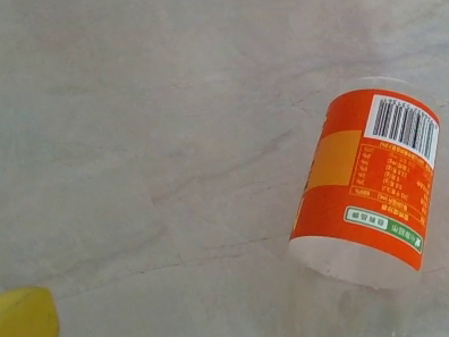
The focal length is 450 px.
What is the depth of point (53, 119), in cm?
31.8
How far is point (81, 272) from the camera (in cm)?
24.2
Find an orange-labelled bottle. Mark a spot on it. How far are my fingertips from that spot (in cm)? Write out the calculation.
Where the fingertips would meet: pixel (277, 308), depth ≈ 9.3 cm
Orange-labelled bottle: pixel (366, 195), depth ≈ 18.0 cm
Forward = object depth − fingertip depth = 18.0 − 9.3 = 8.7 cm
Right of the fingertips ≈ 3.8 cm
Down from the fingertips ≈ -1.3 cm
Total distance = √(forward² + right² + down²) = √(8.7² + 3.8² + (-1.3)²) = 9.6 cm
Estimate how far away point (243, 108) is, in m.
0.300
